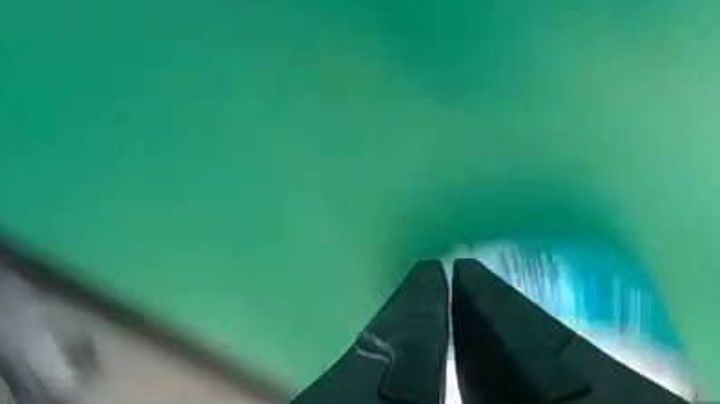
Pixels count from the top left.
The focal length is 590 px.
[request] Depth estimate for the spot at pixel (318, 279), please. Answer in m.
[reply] 0.188
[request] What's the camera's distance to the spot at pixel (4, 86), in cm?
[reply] 16.2
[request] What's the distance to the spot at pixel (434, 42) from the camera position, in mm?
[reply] 139
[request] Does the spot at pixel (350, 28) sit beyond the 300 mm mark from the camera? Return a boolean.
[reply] False
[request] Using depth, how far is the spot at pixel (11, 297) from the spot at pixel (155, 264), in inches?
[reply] 2.3
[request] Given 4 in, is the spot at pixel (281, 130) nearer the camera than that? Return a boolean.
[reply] False
